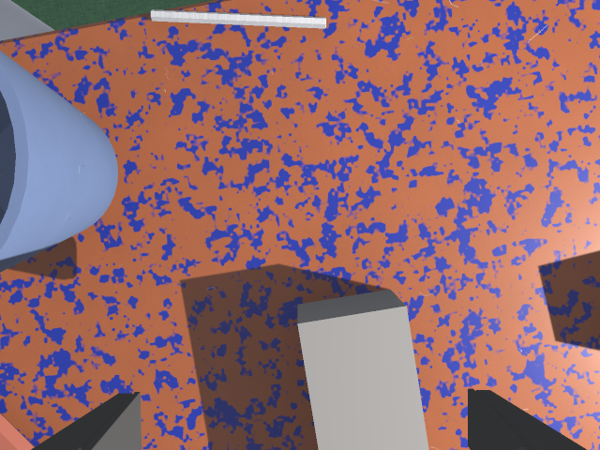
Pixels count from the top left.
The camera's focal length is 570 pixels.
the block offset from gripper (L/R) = 2.1 cm right.
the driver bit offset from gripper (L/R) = 2.6 cm left.
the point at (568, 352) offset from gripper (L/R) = 11.4 cm right.
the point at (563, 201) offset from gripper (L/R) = 11.0 cm right.
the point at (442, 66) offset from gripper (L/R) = 5.8 cm right.
